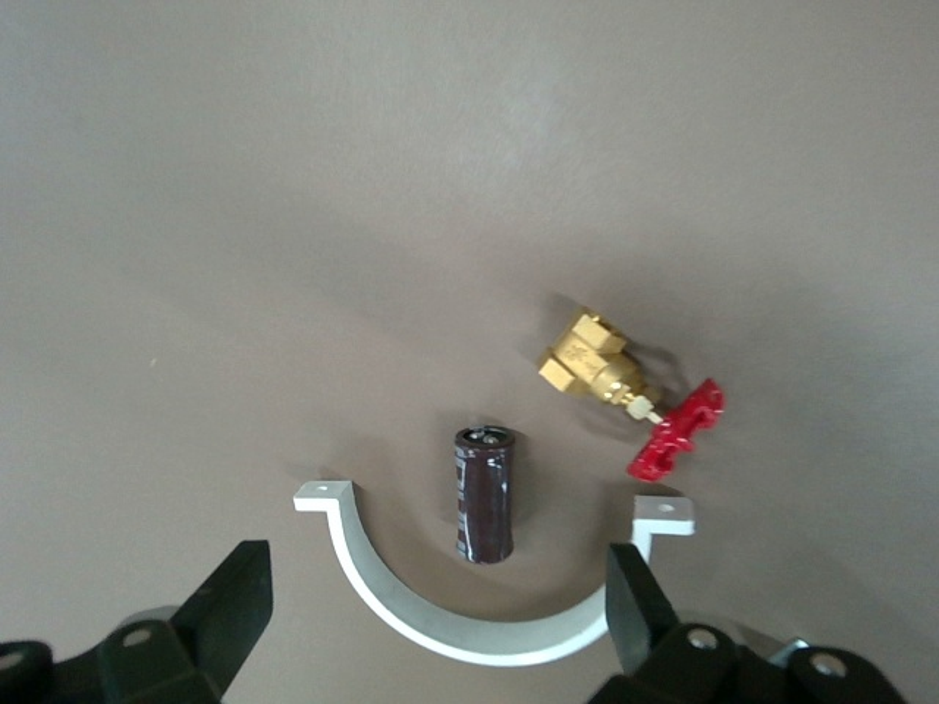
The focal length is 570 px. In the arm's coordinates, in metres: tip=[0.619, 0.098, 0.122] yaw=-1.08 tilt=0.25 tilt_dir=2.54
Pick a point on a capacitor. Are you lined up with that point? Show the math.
Capacitor: pixel (486, 495)
Where the gripper would land: (501, 446)
Error right in the picture ≈ -0.006 m
Error up in the picture ≈ -0.023 m
Picture right, in the arm's axes = (cos(yaw), sin(yaw)) = (cos(-1.08), sin(-1.08)) = (0.471, -0.882)
Picture up, in the arm's axes = (-sin(yaw), cos(yaw)) = (0.882, 0.471)
Move = error right · picture right + error up · picture up = -0.006 · (0.471, -0.882) + (-0.023) · (0.882, 0.471) = (-0.023, -0.006) m
New position = tip + move = (0.619, 0.098) + (-0.023, -0.006) = (0.596, 0.092) m
Length of the move = √((-0.023)² + (-0.006)²) = 0.024 m
Lined up (within 0.02 m)? 0.024 ≥ 0.02, so no
